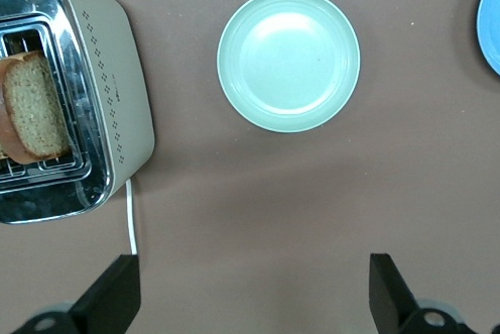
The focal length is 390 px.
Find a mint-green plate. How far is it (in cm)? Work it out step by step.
Location: (289, 51)
Opposite edges: (218, 60), (359, 60)
Apparent size = 359 - 218 = 141 px
True size ~ 19.7 cm
Depth = focal length * true size / apparent size = 390 * 19.7 / 141 = 54.5 cm
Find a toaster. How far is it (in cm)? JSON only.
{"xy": [13, 13], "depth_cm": 36.5}
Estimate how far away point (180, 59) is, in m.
0.558
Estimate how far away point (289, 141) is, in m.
0.586
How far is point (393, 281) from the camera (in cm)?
12.6
